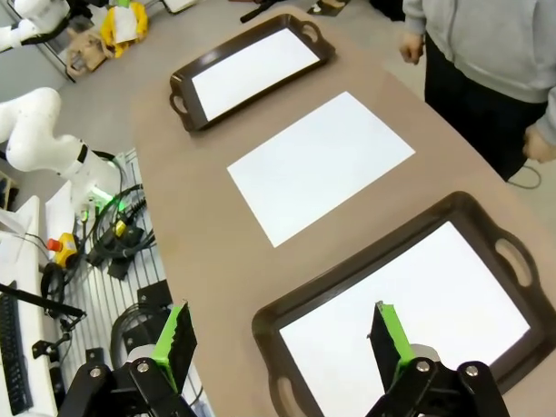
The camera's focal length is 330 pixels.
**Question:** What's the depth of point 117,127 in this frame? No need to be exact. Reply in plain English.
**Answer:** I'd say 252 cm.

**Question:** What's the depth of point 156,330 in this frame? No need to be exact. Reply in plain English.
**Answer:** I'd say 67 cm.

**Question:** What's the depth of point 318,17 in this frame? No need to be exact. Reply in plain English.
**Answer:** I'd say 231 cm.

